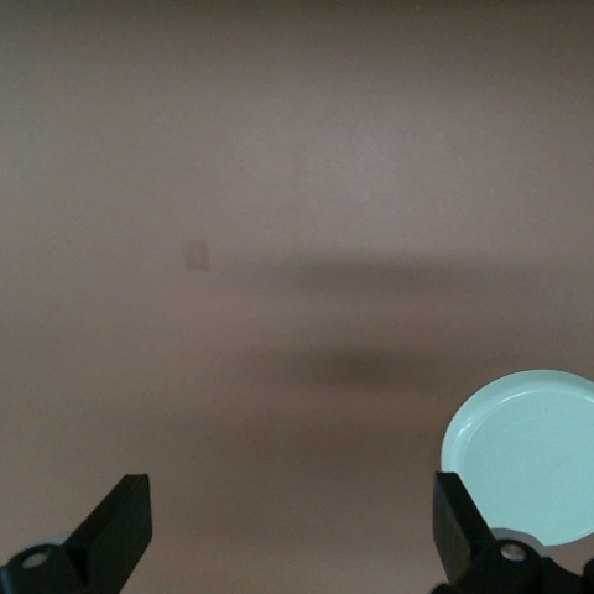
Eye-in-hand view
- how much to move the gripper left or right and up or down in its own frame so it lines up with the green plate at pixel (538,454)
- right by 204 mm, down by 97 mm
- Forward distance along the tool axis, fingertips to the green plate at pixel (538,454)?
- approximately 255 mm
